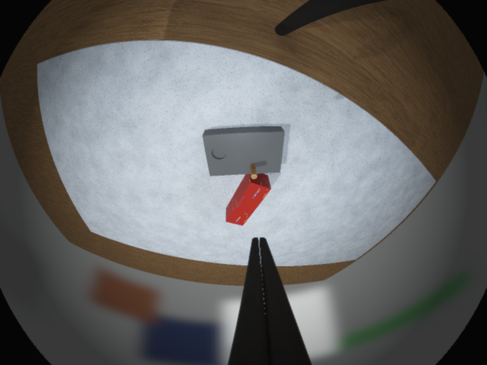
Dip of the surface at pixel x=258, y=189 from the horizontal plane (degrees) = 1
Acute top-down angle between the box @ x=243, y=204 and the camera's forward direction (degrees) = 28
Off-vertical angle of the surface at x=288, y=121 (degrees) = 90
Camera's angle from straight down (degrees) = 41
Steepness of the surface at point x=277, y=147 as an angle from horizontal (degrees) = 0
